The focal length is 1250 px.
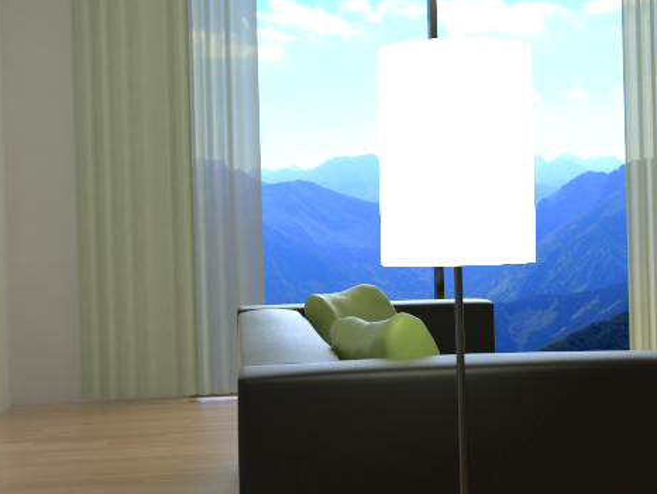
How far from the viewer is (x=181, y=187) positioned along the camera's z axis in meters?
6.99

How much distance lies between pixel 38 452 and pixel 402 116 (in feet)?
12.2

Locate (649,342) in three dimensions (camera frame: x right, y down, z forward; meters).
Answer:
(1.89, 0.56, 7.24)

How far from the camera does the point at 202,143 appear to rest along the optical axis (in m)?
7.03

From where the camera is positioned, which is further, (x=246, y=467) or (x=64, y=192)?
(x=64, y=192)

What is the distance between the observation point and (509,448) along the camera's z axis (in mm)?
2559

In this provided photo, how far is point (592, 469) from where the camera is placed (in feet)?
8.44

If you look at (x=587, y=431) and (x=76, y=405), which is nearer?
(x=587, y=431)

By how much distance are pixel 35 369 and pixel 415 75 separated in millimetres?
5302

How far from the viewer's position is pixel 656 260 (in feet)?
23.6

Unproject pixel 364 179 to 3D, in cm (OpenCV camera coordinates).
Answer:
(39, -72, 1344)

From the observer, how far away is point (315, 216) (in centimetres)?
1338

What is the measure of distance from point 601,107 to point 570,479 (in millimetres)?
11082

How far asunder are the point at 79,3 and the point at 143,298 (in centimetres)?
165

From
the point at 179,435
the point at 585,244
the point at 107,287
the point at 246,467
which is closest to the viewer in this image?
the point at 246,467

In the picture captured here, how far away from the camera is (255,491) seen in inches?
99.4

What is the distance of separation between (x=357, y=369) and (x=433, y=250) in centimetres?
48

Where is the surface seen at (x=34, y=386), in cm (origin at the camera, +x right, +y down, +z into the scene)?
(-162, 77, 709)

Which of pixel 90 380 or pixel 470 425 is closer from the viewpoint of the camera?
pixel 470 425

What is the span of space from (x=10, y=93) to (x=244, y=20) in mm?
1350

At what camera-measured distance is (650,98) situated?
7.18 metres

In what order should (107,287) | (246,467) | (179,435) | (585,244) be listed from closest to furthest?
(246,467) < (179,435) < (107,287) < (585,244)

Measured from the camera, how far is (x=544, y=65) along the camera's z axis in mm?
13337
